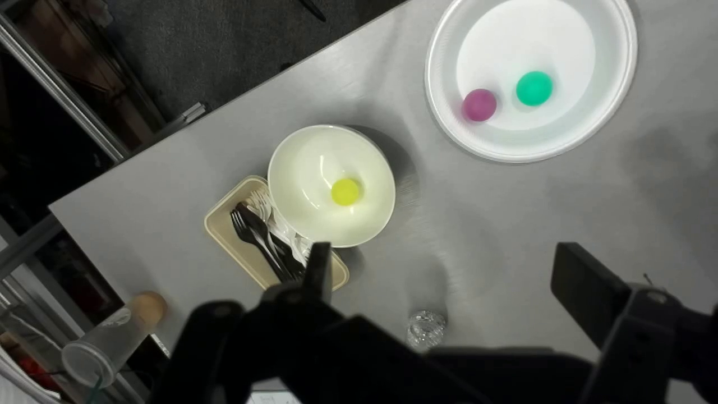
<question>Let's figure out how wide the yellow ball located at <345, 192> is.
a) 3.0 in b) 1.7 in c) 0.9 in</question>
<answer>b</answer>
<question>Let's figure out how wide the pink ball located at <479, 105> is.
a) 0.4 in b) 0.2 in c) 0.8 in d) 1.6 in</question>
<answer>d</answer>
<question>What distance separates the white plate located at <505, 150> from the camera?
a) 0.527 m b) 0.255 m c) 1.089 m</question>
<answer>a</answer>
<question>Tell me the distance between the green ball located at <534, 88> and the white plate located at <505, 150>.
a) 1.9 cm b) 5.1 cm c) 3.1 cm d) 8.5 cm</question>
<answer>d</answer>
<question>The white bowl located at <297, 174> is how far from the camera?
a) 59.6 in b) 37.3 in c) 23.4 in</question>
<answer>c</answer>
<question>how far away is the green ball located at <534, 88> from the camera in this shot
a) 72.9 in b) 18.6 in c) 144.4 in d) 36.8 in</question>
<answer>b</answer>
